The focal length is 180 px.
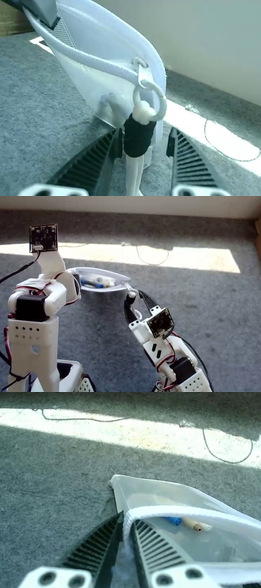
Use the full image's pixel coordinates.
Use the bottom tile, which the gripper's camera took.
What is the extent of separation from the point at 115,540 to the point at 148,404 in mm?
328

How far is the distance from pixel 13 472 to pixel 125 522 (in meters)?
0.273

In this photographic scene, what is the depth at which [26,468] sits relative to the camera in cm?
31.4

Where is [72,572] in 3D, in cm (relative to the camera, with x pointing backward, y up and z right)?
(-7.5, -3.3, -2.4)

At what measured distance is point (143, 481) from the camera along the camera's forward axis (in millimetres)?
315

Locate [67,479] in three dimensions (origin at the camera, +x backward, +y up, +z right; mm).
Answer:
(-313, 19, -107)

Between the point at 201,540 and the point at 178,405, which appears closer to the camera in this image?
the point at 201,540

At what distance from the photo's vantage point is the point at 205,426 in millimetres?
363

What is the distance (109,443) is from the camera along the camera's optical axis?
0.338m

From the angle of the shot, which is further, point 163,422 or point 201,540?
point 163,422

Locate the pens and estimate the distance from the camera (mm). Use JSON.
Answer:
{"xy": [179, 522], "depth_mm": 281}

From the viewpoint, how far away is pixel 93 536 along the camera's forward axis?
10.7 centimetres

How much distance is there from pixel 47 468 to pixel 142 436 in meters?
0.178

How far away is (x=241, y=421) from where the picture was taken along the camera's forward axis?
1.219 feet

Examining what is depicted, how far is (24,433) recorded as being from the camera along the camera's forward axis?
0.333 m

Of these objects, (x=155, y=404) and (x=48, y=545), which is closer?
(x=48, y=545)

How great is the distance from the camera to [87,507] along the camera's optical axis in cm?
30.1

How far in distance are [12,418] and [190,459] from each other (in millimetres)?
337
